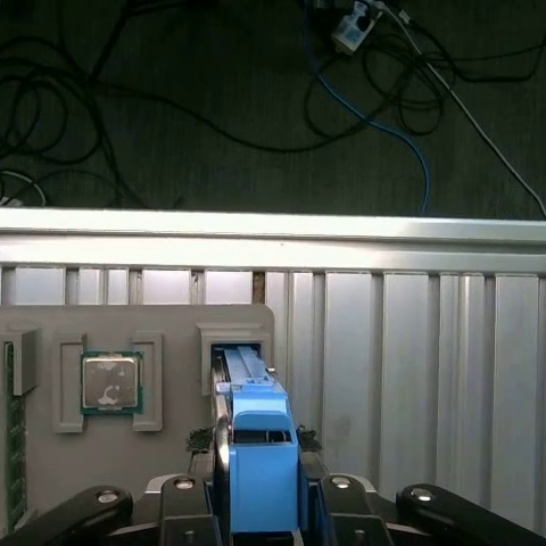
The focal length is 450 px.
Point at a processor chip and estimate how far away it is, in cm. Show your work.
Pixel: (112, 382)
Edges: (81, 382), (140, 382)
Apparent size = 140 - 81 = 59 px
Actual size ~ 3.5 cm
Distance = focal length * actual size / apparent size = 450 * 3.5 / 59 = 26.7 cm
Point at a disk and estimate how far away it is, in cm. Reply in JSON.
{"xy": [258, 456], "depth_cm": 13.2}
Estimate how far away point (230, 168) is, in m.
1.097
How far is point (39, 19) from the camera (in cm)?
107.3
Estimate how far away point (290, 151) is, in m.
1.108
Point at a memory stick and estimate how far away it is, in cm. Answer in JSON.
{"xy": [13, 433], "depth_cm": 25.6}
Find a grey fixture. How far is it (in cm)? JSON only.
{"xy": [38, 323], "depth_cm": 27.4}
